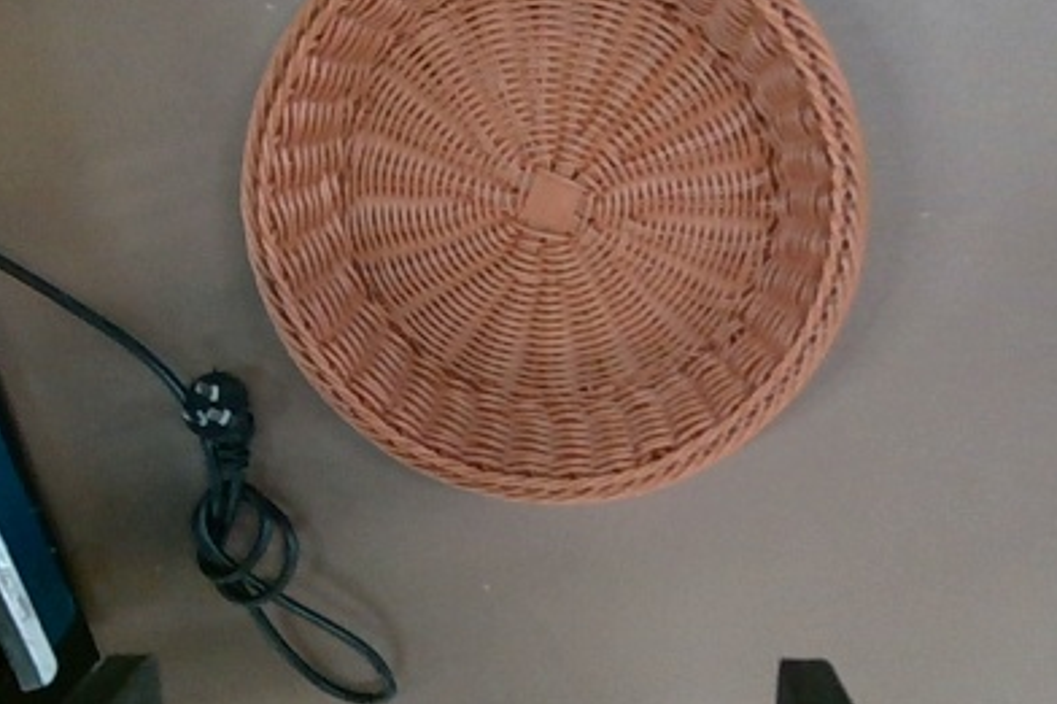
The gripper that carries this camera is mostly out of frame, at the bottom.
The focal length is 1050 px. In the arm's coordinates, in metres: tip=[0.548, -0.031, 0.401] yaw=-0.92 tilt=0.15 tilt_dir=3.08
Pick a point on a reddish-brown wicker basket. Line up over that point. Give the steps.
Reddish-brown wicker basket: at (556, 165)
Where the gripper would land: (600, 234)
Offset right in the image ≈ -0.022 m
Offset up in the image ≈ 0.034 m
Image right, in the arm's axes = (cos(yaw), sin(yaw)) = (cos(-0.92), sin(-0.92)) = (0.606, -0.796)
Image up, in the arm's axes = (-sin(yaw), cos(yaw)) = (0.796, 0.606)
Move = offset right × image right + offset up × image up = -0.022 × (0.606, -0.796) + 0.034 × (0.796, 0.606) = (0.014, 0.038) m
New position = tip + move = (0.548, -0.031) + (0.014, 0.038) = (0.562, 0.007) m
Distance to move = √(0.014² + 0.038²) = 0.040 m
Lined up before the move (within 0.02 m)? 0.040 ≥ 0.02, so no
